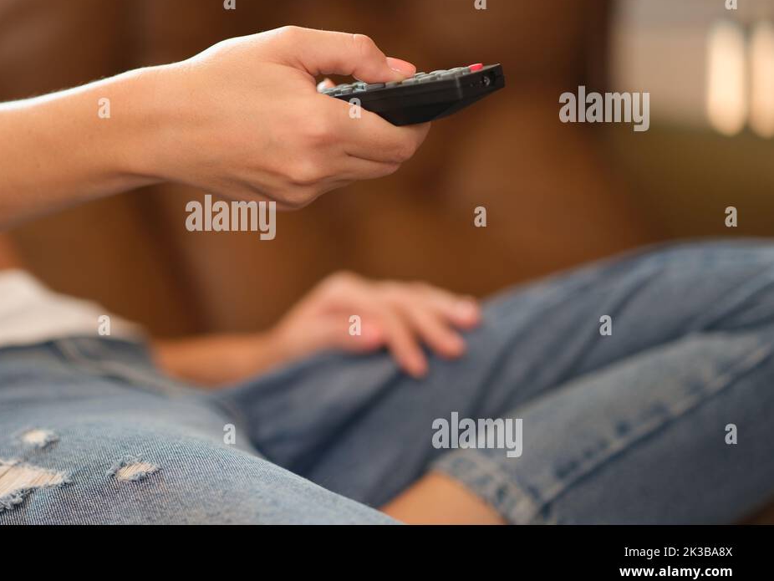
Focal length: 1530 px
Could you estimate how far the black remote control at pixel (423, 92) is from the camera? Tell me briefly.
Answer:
Somewhere near 726 millimetres.
